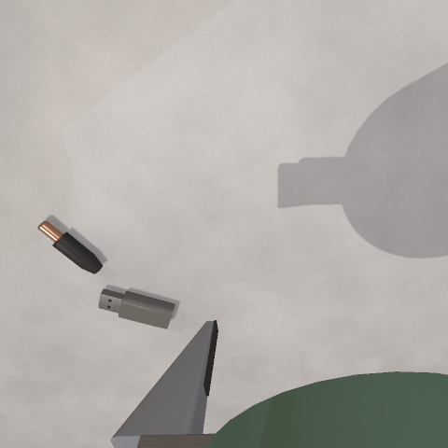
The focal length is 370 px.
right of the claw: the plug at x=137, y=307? No.
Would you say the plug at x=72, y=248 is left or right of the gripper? left
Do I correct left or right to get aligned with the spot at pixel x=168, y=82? left
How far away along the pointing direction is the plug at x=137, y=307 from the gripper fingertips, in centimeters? 5.7
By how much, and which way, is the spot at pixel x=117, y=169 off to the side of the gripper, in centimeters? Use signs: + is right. -9.4
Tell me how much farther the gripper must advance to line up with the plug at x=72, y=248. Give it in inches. 2.3
